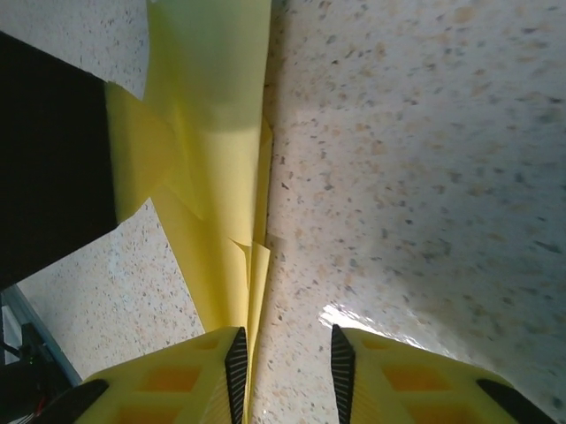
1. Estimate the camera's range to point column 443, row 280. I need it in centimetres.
About 9.9 centimetres.
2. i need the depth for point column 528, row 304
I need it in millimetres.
Estimated at 85 millimetres.
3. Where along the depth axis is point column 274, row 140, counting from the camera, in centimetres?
Depth: 14.0 centimetres.
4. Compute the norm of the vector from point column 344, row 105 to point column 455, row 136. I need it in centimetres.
Close to 3.8 centimetres.
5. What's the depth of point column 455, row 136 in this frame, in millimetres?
Approximately 94 millimetres.
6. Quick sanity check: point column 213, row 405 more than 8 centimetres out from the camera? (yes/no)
No.
